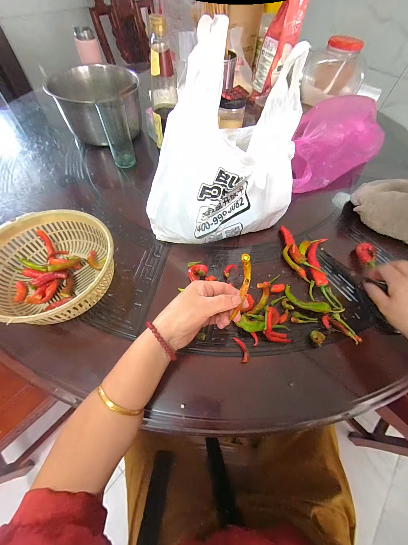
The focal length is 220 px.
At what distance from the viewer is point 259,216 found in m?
0.427

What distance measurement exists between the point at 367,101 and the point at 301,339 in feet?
2.138

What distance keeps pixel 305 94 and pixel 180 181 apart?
0.691 metres

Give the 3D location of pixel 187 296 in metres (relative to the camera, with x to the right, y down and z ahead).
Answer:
(-0.020, 0.029, 0.264)

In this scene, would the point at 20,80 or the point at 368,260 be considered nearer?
the point at 368,260

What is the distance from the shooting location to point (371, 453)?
2.921 ft

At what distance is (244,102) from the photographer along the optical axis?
0.539m

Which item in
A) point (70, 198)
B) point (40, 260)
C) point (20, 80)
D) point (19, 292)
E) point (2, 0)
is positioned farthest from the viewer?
point (20, 80)

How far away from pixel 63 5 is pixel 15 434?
1902 mm

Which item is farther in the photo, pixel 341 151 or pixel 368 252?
pixel 341 151

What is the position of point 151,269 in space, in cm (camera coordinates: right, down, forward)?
(-9.9, -0.6, 41.3)

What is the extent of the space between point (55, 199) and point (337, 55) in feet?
2.904

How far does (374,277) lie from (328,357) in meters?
0.161

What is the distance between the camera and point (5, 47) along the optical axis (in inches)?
45.93

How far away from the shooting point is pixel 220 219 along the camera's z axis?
0.395 m

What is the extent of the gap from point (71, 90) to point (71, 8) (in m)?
1.120

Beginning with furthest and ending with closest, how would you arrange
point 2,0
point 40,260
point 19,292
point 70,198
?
point 2,0 > point 70,198 > point 40,260 > point 19,292

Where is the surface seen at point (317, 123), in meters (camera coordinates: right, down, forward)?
(0.267, -0.351, 0.513)

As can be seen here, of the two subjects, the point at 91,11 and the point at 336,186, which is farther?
the point at 91,11

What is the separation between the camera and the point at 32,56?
122.2 centimetres

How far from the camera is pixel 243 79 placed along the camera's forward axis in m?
0.742

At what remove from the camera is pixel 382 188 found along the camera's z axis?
0.475 meters

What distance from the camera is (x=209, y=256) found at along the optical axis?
44.2cm
